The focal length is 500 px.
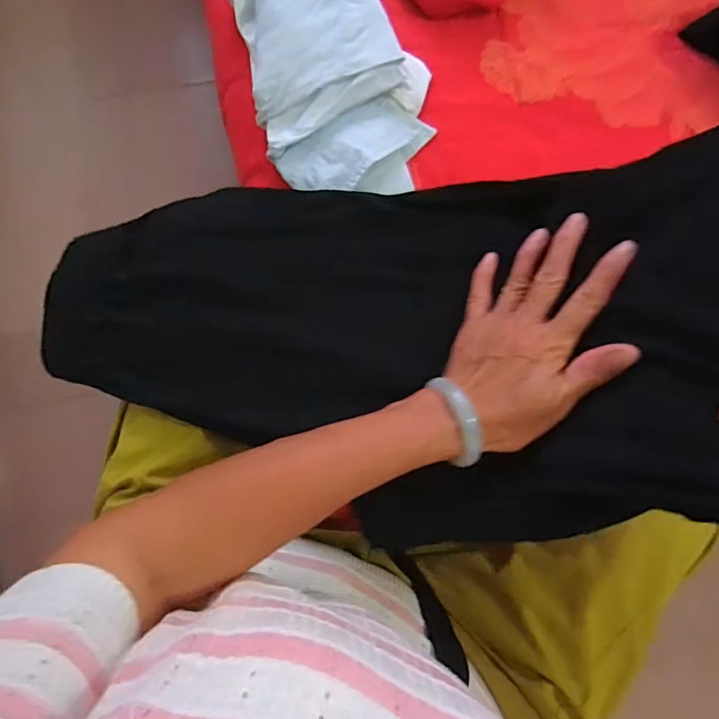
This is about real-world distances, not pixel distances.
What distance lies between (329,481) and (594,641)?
0.967 feet

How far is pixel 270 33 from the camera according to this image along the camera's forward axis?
456 millimetres

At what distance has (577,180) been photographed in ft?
1.189

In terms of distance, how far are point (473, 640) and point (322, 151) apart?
45.8cm

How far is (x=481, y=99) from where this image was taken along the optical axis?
517mm

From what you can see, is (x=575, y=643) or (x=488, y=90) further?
(x=488, y=90)

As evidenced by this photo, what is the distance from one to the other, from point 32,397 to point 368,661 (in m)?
0.838

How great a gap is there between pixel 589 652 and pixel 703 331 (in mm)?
297

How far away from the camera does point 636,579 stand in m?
0.457

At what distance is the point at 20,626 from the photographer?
0.202 meters

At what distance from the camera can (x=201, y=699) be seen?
191 mm

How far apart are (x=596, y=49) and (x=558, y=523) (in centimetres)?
49.3

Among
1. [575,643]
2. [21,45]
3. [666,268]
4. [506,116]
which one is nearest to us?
[666,268]

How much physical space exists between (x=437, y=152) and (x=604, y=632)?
458mm

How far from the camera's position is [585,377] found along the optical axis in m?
0.329

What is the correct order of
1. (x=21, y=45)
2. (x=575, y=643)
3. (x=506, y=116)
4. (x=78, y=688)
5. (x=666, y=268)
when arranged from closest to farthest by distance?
(x=78, y=688)
(x=666, y=268)
(x=575, y=643)
(x=506, y=116)
(x=21, y=45)

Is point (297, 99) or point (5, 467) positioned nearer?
point (297, 99)

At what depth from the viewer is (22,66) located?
0.813m

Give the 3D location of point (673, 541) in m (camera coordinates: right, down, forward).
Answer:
(0.272, 0.159, 0.467)

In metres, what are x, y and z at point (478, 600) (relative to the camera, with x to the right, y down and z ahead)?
(0.105, 0.217, 0.469)

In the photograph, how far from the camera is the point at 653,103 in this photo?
1.732 feet

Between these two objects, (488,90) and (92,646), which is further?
(488,90)

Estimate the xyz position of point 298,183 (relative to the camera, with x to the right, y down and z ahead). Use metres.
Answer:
(-0.059, -0.167, 0.460)
